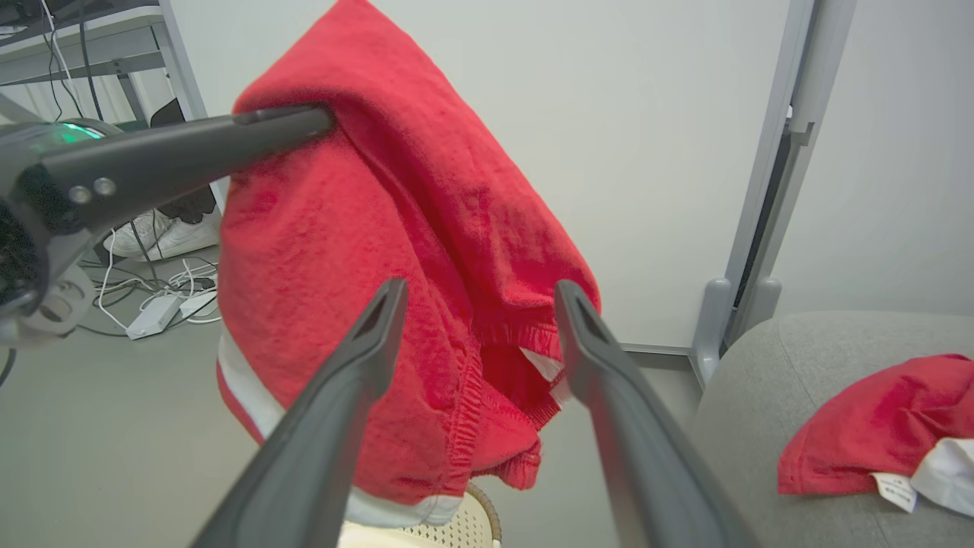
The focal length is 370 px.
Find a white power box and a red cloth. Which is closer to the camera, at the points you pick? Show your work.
White power box: pixel (157, 314), depth ≈ 107.4 cm
Red cloth: pixel (404, 200), depth ≈ 14.0 cm
Compare the depths: 14.0 < 107.4
Closer to the camera: red cloth
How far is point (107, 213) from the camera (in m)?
0.100
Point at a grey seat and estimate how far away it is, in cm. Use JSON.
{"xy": [810, 352], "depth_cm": 34.6}
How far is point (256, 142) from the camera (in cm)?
11.2
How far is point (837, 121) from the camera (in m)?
0.501
